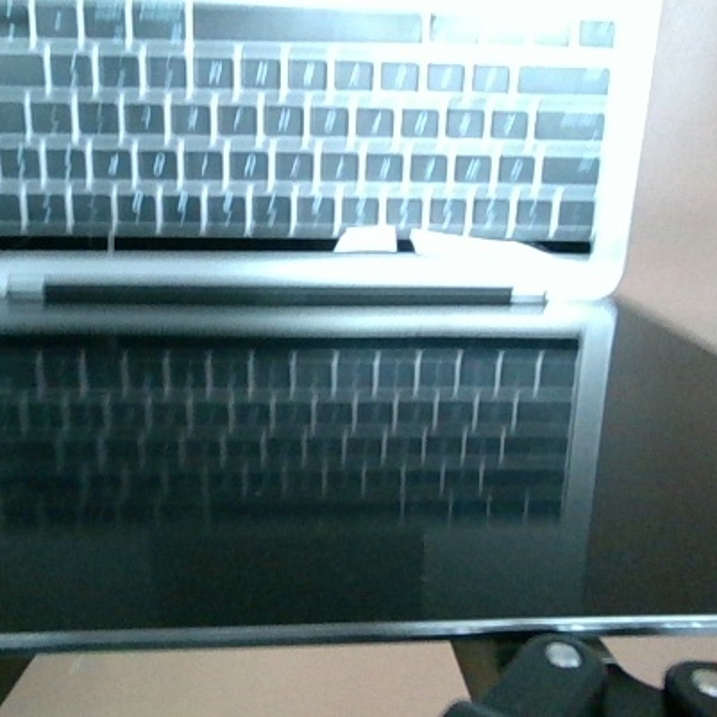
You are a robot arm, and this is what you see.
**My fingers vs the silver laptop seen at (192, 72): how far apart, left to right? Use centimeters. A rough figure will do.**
3 cm left

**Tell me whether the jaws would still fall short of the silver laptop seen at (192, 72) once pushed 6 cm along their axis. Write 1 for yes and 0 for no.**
1

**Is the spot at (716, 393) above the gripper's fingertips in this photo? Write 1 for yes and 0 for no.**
1

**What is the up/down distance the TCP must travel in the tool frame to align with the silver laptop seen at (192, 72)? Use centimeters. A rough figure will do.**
14 cm up

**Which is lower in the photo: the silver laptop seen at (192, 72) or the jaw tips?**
the jaw tips

